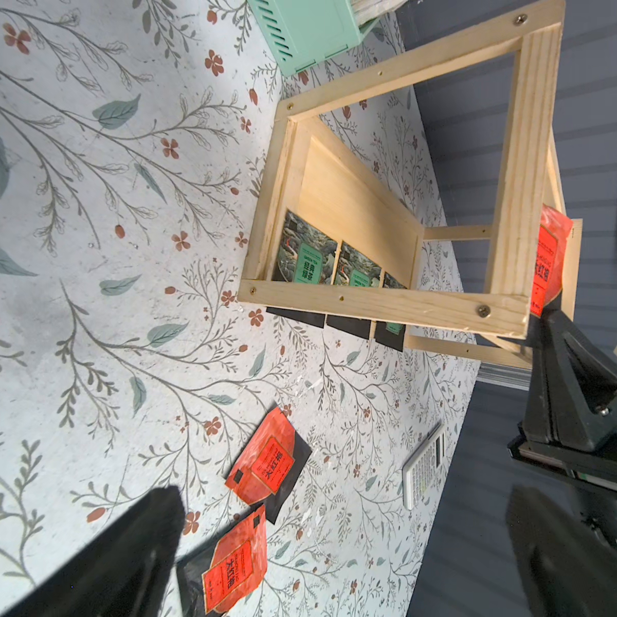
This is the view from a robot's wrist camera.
Give the horizontal offset in the image from the fingertips to the end red tea bag at pixel x=274, y=457. Answer in cm.
Answer:
left 6.7
Estimate how much forward motion is left before the fingertips draw even with the end red tea bag at pixel x=274, y=457. Answer in cm.
Answer:
18.7
